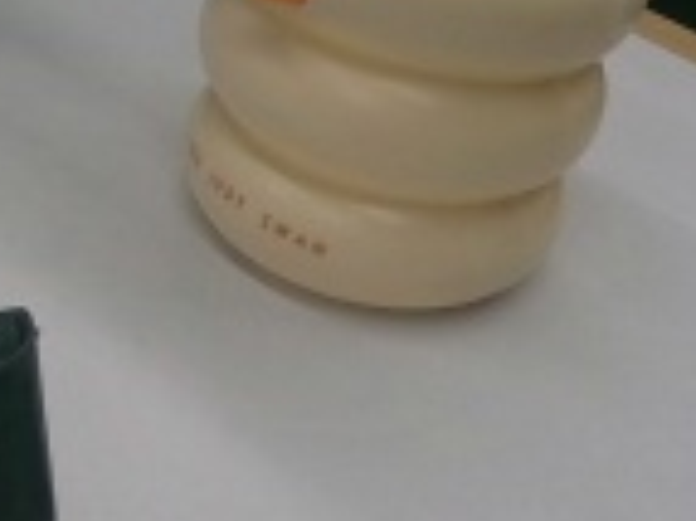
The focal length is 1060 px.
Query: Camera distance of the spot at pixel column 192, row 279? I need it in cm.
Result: About 26.2 centimeters from the camera.
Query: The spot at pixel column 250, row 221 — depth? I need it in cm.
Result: Looks like 25.6 centimeters.
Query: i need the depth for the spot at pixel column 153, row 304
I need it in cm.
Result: Approximately 25.2 centimeters.
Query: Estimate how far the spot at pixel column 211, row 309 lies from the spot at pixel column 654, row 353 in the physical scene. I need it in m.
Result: That's roughly 0.118 meters.
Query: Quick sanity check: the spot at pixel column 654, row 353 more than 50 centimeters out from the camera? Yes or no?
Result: No.
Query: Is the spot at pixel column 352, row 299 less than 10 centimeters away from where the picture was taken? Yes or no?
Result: No.
